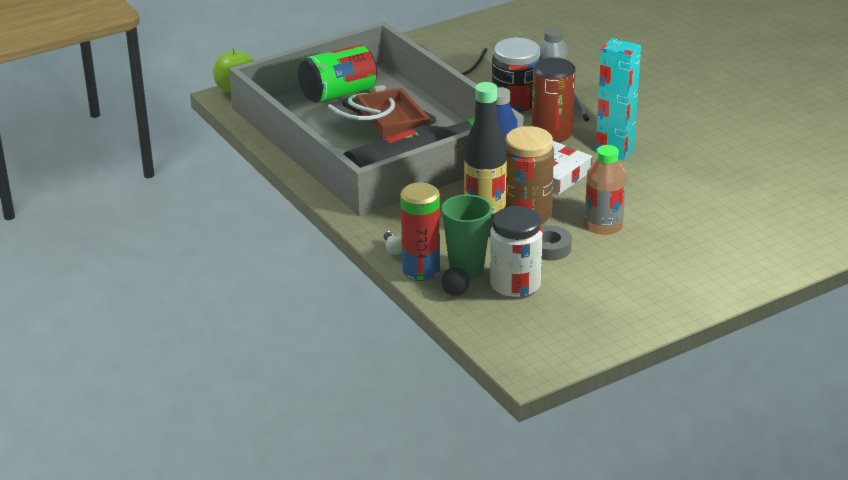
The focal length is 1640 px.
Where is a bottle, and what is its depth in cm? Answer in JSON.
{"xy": [605, 193], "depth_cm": 235.2}
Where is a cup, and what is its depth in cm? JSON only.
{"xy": [467, 232], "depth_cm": 224.8}
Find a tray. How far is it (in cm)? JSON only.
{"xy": [400, 114], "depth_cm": 260.1}
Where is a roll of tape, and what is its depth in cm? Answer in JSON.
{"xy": [558, 243], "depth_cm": 234.0}
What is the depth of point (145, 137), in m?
4.233
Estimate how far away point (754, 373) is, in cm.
358.8
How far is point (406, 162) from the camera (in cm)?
244.3
